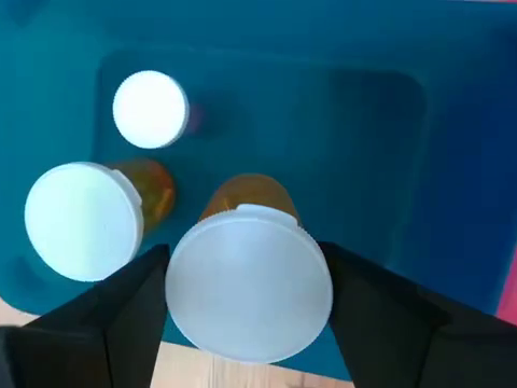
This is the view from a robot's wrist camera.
Is it false that the blue bin seen at 372,100 sits left of the photo's centre? Answer: yes
Which way, left or right, is the wrong direction to pan the camera to centre the round white cap seen at 149,104? Answer: right
